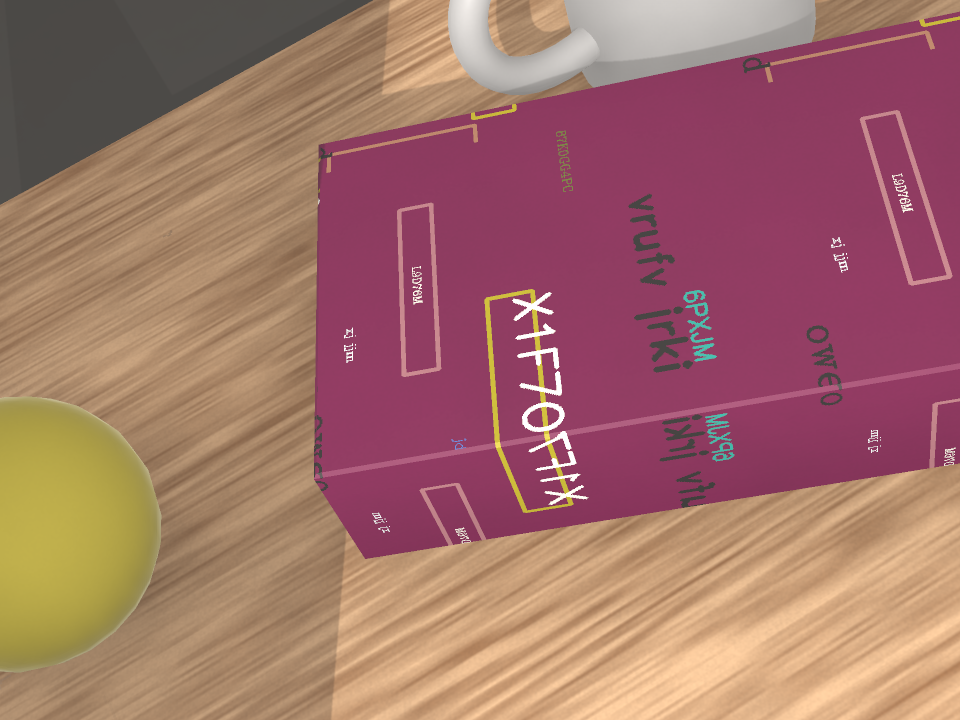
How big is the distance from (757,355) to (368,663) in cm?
10.8

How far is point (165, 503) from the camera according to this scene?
13.80 inches

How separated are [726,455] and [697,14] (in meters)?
0.119

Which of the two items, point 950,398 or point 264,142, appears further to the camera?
point 264,142

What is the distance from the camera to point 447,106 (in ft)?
1.335

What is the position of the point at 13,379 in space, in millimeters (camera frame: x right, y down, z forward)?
(-126, 5, 385)

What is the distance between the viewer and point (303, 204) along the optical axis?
1.305 feet

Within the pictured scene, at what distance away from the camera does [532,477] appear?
302 millimetres

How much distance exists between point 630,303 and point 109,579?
12.5cm

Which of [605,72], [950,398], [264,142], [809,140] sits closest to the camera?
[950,398]

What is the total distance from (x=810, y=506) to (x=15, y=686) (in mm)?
186

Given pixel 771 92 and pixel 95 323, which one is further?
pixel 95 323

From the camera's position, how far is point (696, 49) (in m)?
0.363

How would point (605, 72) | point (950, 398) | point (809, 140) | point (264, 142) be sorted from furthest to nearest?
1. point (264, 142)
2. point (605, 72)
3. point (809, 140)
4. point (950, 398)

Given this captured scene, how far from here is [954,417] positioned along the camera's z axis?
0.292m

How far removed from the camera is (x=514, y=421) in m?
0.294

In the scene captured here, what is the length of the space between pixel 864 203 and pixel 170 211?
200 mm

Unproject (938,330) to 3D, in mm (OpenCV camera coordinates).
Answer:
(91, -6, 283)

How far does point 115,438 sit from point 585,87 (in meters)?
0.166

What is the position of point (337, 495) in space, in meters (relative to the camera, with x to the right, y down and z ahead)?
(-0.030, 0.029, 0.304)

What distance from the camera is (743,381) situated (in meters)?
0.287

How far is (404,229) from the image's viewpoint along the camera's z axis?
331mm
